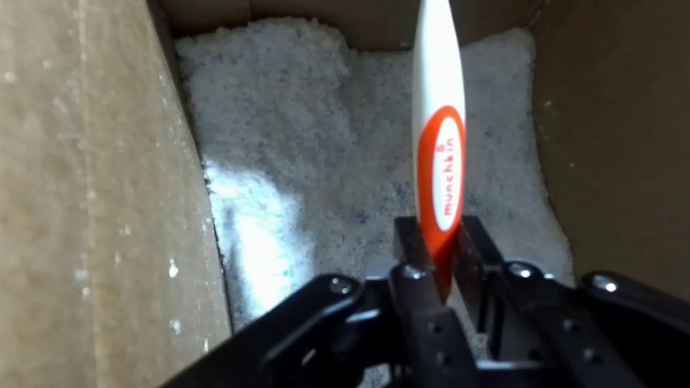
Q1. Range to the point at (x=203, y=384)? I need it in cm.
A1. That's 9.0 cm.

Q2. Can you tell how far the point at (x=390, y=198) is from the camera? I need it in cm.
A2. It's about 25.6 cm away.

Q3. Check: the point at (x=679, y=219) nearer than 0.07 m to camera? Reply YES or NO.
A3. NO

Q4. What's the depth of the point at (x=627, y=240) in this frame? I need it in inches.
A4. The camera is 7.3 in from the point at (x=627, y=240).

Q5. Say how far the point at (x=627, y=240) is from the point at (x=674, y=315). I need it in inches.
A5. roughly 3.3 in

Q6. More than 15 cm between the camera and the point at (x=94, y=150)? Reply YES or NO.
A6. NO

